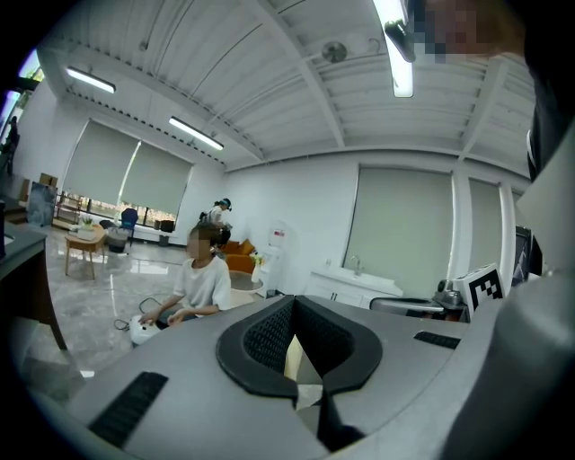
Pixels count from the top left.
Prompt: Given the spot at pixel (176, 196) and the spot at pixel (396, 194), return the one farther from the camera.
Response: the spot at pixel (176, 196)

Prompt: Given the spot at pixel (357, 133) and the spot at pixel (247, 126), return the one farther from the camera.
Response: the spot at pixel (247, 126)

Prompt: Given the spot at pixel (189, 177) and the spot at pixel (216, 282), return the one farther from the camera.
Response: the spot at pixel (189, 177)

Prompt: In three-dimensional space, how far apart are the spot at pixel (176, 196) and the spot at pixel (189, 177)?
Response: 2.2ft

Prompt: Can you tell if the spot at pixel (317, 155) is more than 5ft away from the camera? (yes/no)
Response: yes

